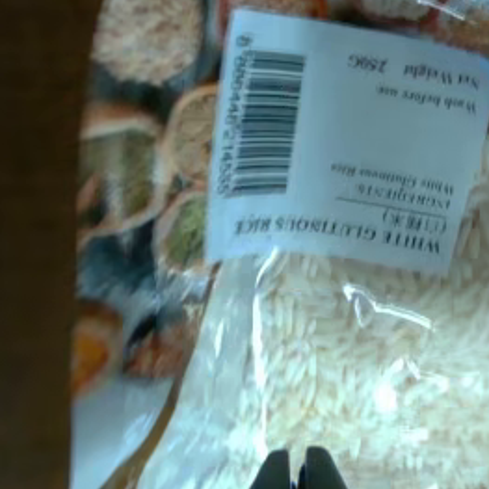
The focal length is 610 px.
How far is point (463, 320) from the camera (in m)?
0.116
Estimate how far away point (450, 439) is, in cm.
12.9
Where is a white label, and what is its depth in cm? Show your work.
Pixel: (352, 118)
Edges: (336, 256), (364, 31)
Size in pixels = sqrt((364 - 336)^2 + (256 - 31)^2) = 227 px
Physical size: about 3.8 cm
Depth = focal length * physical size / size in pixels = 610 * 3.8 / 227 = 10.2 cm
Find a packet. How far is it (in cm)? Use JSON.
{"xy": [473, 376], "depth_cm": 12.2}
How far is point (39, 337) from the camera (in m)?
0.114
